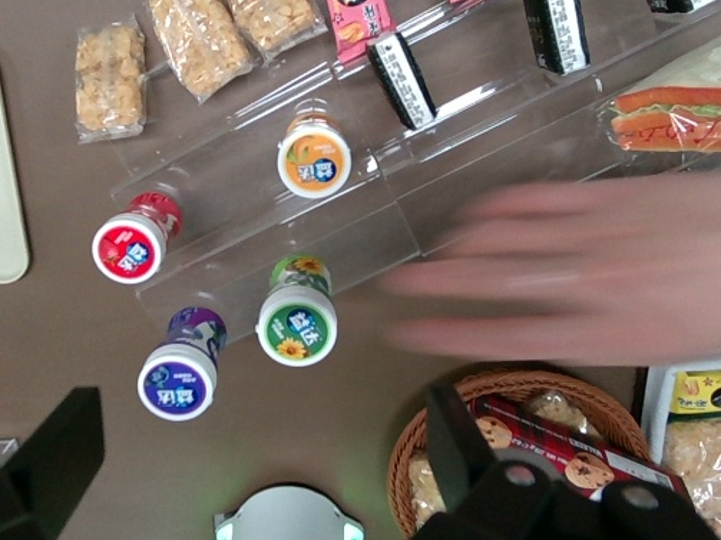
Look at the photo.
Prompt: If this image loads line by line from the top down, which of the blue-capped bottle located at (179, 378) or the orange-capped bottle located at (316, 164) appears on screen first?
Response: the orange-capped bottle

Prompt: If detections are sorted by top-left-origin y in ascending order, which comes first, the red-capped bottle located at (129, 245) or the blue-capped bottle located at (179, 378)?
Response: the red-capped bottle

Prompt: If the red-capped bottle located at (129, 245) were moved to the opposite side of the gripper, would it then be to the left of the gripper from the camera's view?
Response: no

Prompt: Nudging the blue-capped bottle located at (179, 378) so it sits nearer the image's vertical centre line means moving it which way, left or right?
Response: right

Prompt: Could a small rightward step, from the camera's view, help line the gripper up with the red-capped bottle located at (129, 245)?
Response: no

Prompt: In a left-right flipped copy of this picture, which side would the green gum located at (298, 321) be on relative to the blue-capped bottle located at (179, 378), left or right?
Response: left

